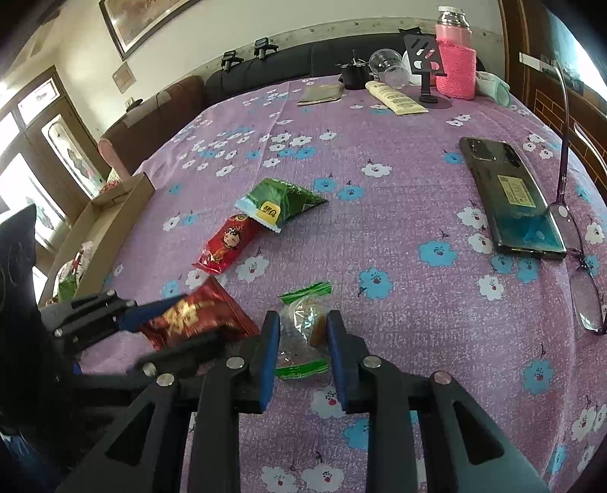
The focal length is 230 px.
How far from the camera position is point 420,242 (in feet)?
0.476

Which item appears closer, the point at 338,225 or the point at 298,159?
the point at 338,225

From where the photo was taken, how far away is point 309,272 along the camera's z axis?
0.157m

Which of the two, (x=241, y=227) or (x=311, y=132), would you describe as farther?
(x=311, y=132)

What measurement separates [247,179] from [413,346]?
0.231 meters

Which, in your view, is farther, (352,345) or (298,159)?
(298,159)

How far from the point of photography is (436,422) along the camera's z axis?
48mm

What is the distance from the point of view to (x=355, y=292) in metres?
0.139

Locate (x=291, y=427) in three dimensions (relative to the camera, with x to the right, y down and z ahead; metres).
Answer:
(-0.006, 0.089, 0.098)

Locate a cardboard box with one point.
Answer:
(102, 227)

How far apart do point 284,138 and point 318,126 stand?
0.050m

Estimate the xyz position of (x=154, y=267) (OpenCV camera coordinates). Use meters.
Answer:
(-0.154, 0.011, 0.207)

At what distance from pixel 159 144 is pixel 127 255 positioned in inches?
55.05

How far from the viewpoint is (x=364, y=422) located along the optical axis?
9.1cm

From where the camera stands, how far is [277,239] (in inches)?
7.16

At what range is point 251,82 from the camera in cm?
117.0

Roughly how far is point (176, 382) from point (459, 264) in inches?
6.45

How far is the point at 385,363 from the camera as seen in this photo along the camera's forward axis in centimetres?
7.5
